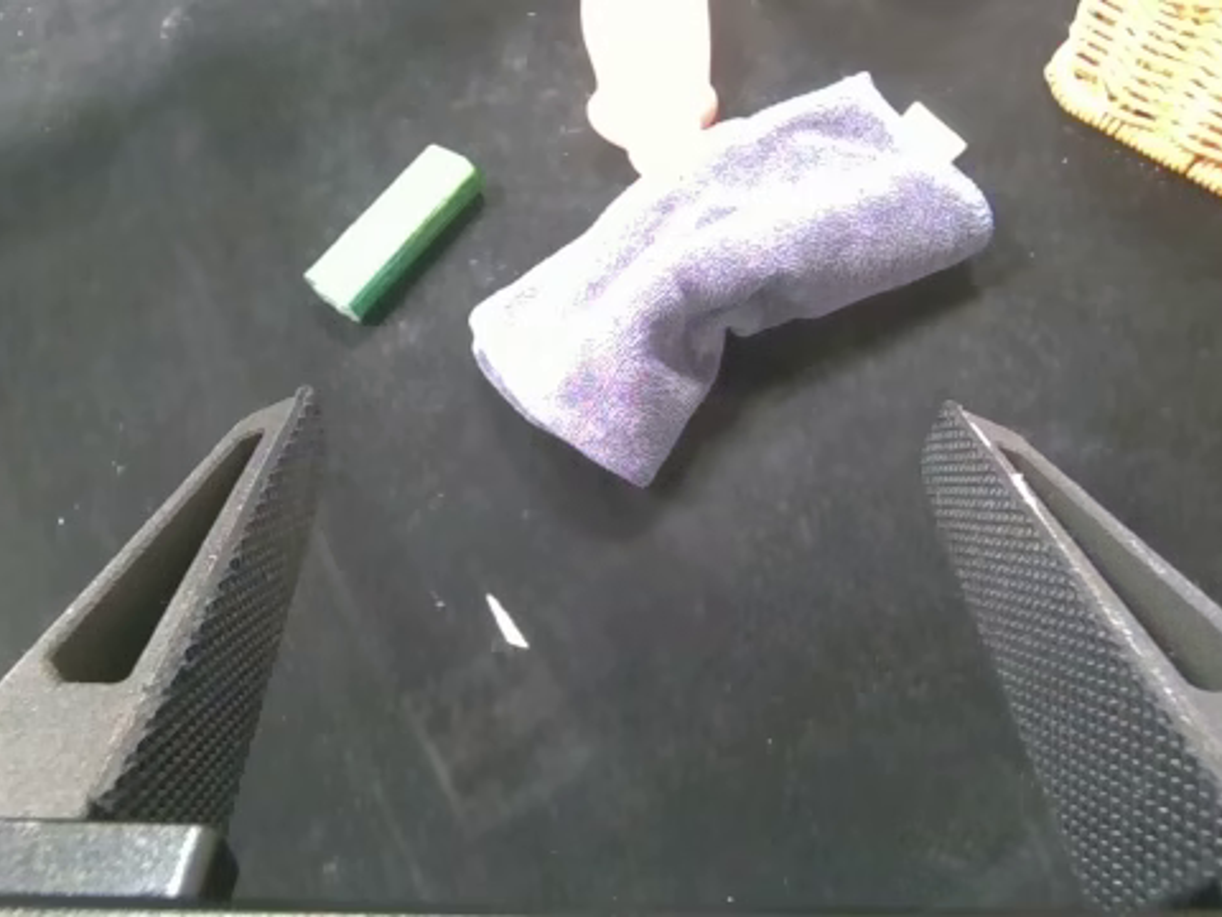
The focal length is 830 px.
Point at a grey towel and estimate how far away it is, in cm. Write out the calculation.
Pixel: (818, 212)
Endpoints: (527, 415), (913, 141)
Size in pixels = √((913 - 527)² + (415 - 141)²) = 473 px
Real size ≈ 16.3 cm
Distance = focal length · real size / size in pixels = 830 · 16.3 / 473 = 28.6 cm
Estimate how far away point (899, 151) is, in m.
0.282
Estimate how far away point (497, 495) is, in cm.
29.6
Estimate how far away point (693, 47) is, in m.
0.332
